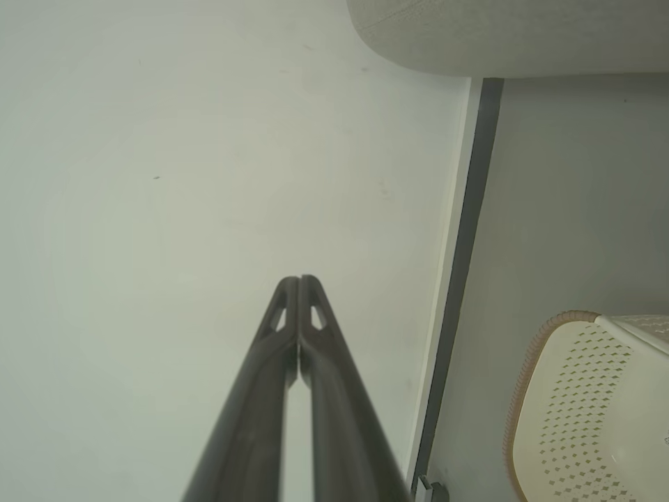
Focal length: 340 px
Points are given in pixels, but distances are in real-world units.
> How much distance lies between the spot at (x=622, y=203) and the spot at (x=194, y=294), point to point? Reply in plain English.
That's roughly 655 mm.
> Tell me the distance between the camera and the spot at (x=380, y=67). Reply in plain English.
About 525 mm from the camera.
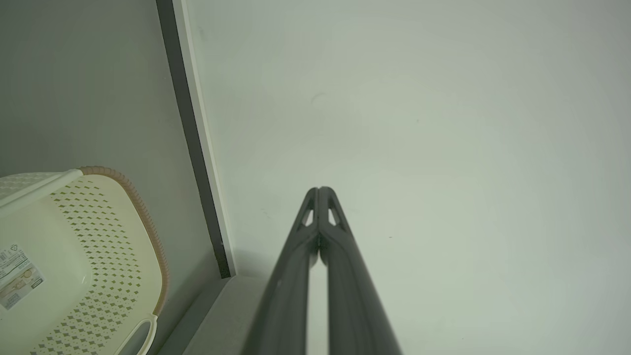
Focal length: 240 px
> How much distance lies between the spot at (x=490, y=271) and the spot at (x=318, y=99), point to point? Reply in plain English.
That's roughly 383 mm.
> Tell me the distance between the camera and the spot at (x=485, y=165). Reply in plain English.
About 316 mm from the camera.
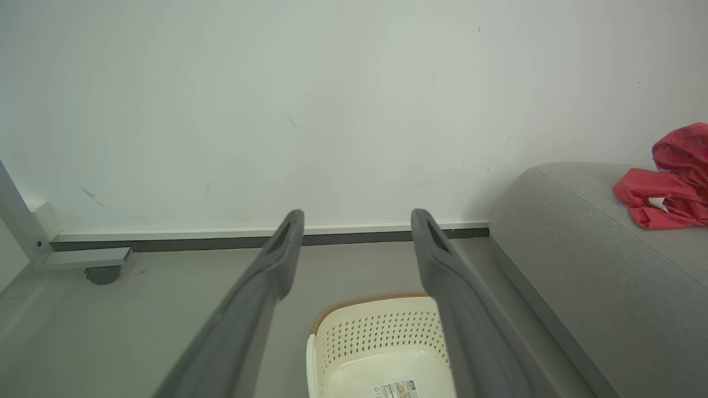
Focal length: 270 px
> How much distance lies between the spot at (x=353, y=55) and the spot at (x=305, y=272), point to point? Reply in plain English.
That's roughly 528 mm.
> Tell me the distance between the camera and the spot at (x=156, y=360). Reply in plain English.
About 484 mm from the camera.
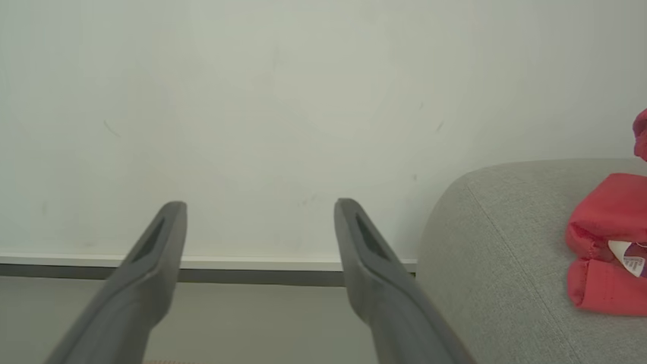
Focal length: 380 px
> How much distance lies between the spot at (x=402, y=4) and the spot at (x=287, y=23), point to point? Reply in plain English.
That's roughly 169 mm.
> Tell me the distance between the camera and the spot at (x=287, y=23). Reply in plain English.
About 561 mm from the camera.
